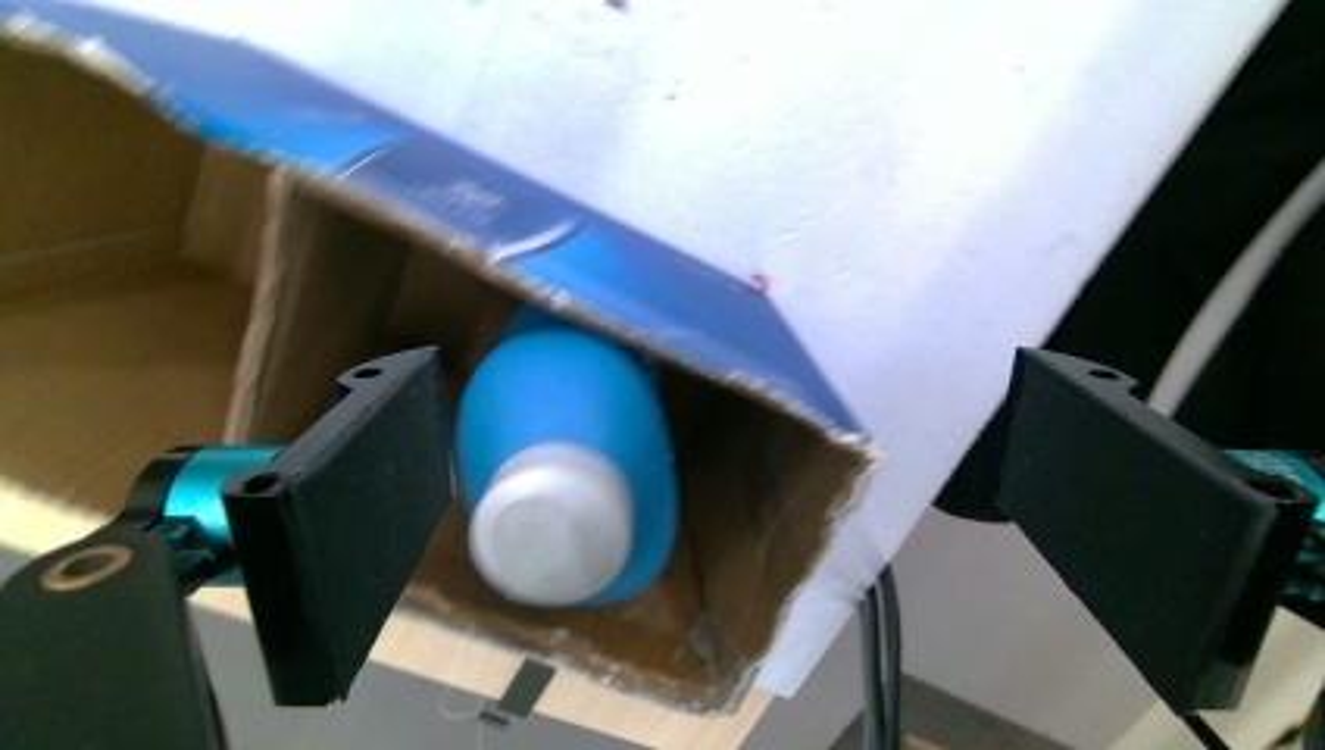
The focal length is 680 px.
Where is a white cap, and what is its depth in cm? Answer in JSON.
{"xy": [554, 517], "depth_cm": 13.7}
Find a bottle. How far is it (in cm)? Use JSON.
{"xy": [564, 445], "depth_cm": 14.6}
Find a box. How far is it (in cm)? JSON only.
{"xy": [204, 323], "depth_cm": 26.9}
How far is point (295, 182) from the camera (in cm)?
14.4
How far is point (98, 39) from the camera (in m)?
0.156
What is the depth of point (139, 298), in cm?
26.3
